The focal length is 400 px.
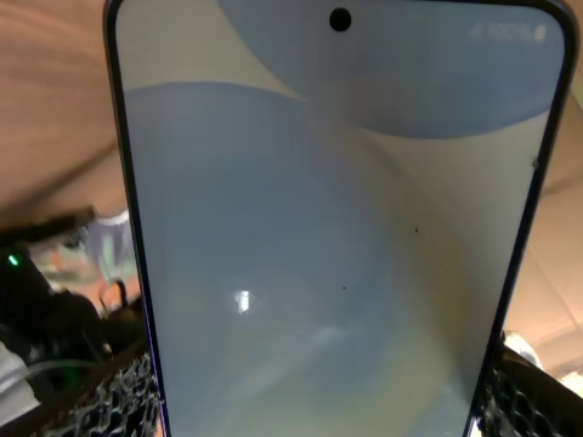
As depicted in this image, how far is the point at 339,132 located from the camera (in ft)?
0.226

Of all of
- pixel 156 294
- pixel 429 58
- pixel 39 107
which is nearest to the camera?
pixel 429 58

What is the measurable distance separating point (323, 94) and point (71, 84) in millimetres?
311

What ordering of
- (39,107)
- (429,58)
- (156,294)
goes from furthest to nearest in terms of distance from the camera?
1. (39,107)
2. (156,294)
3. (429,58)

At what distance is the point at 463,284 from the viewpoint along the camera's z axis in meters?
0.076

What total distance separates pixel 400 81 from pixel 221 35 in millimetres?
30

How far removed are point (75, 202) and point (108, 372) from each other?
21.95 inches

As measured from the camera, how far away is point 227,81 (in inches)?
2.66

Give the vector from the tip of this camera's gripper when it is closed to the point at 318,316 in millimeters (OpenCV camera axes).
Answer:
(-2, -13, -12)

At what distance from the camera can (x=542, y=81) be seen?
61mm

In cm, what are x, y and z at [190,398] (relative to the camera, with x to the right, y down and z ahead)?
(-2.3, 4.1, 9.2)

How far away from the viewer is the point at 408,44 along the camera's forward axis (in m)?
0.062

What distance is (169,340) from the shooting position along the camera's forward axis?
0.087 meters

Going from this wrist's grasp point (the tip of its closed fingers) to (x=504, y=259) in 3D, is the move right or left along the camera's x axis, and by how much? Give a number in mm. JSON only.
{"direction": "right", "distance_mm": 34}

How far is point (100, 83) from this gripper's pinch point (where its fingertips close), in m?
0.322

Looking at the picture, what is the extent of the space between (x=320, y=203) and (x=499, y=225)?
34mm

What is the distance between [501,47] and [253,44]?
0.040m

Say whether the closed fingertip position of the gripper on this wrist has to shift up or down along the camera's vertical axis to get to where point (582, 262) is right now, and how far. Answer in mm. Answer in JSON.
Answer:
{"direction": "down", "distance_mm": 62}

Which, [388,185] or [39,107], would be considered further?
[39,107]

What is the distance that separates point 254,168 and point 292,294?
0.027 metres

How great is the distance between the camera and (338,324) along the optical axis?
0.273ft

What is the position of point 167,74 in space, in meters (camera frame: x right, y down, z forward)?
(-0.021, -0.024, 0.068)

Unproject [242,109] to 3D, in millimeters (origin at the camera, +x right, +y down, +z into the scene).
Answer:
(-8, -19, 69)

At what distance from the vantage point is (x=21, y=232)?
522 mm

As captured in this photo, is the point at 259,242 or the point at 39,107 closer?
the point at 259,242

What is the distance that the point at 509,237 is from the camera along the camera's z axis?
7.1cm
